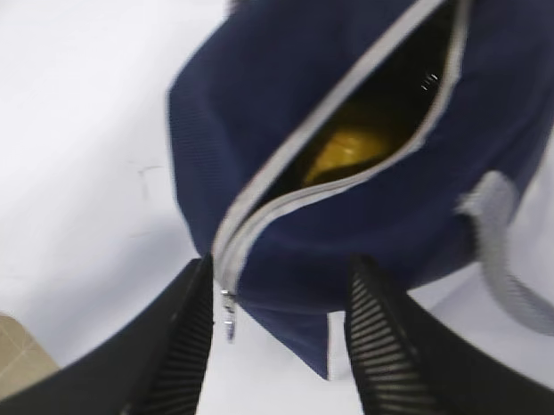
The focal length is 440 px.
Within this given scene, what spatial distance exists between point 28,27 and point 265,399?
17.43 inches

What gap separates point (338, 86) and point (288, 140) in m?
0.03

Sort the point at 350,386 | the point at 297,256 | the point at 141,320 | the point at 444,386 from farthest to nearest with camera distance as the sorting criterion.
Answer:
the point at 350,386 → the point at 297,256 → the point at 141,320 → the point at 444,386

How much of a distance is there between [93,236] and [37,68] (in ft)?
0.67

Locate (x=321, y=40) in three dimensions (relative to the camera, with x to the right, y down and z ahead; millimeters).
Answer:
(18, -70, 181)

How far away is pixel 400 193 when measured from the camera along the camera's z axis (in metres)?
0.16

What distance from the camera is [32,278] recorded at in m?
0.35

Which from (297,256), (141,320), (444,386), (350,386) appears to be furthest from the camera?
(350,386)

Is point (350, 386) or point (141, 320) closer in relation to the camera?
point (141, 320)

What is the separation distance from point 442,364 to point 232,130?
12.6 centimetres

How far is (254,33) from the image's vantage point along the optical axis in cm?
17.9

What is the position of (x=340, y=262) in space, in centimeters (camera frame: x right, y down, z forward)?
(2.3, 1.9, 15.5)

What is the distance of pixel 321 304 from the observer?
0.554ft

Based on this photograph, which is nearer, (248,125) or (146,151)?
(248,125)

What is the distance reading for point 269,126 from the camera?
17.7 cm

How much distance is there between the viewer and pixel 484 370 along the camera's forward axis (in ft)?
0.23

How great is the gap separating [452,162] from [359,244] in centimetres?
4.8

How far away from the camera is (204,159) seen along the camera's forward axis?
186mm

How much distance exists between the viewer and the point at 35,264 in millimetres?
354

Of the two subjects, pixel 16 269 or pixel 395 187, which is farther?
pixel 16 269

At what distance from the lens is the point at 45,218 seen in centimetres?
37.1

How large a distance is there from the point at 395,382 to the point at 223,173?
0.388 ft

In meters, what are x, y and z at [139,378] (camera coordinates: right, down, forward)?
(-0.021, 0.026, 0.068)
